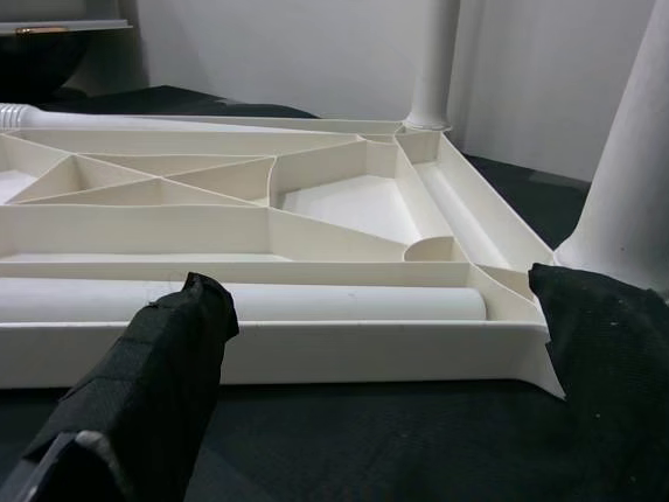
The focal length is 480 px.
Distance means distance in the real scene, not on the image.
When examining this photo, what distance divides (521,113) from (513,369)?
1.168 ft

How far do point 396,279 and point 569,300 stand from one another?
0.159m

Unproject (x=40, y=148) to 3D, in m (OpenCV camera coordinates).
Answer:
(-0.255, -0.089, 0.420)

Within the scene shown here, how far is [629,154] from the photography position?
17.0cm

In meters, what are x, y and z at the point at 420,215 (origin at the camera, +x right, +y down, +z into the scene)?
(0.062, -0.026, 0.342)

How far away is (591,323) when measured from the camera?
0.081m

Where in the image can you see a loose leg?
(255, 302)

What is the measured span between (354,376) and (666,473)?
0.166 meters

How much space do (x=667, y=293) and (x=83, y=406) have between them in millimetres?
212

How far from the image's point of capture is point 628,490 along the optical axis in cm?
6.8

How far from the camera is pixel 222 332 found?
0.098 metres

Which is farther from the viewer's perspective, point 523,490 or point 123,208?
point 123,208

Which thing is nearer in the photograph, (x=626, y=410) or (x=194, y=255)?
(x=626, y=410)

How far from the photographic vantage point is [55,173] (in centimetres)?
36.8

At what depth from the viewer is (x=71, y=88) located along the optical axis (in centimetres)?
90.7

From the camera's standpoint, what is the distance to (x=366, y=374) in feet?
0.722

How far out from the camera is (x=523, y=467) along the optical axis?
18.7 cm

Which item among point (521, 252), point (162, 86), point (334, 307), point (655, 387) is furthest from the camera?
point (162, 86)
